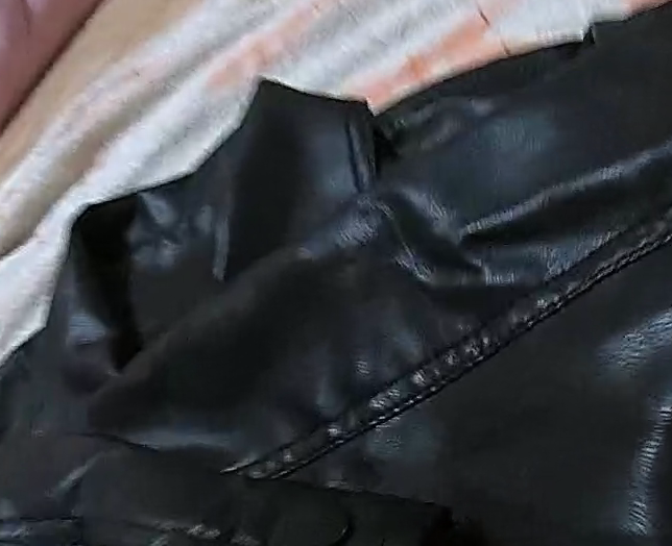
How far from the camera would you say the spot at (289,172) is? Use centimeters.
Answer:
In this image, the depth of the spot at (289,172) is roughly 23.1 centimeters.
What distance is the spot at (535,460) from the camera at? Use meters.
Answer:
The z-distance from the camera to the spot at (535,460) is 0.126 meters.
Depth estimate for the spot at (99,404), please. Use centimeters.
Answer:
Measured from the camera, the spot at (99,404) is 20.8 centimeters away.
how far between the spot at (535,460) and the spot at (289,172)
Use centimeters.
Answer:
The distance separating the spot at (535,460) and the spot at (289,172) is roughly 14.2 centimeters.
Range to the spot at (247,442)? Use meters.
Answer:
The camera is separated from the spot at (247,442) by 0.177 meters.
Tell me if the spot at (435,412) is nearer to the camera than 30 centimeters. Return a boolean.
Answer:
True
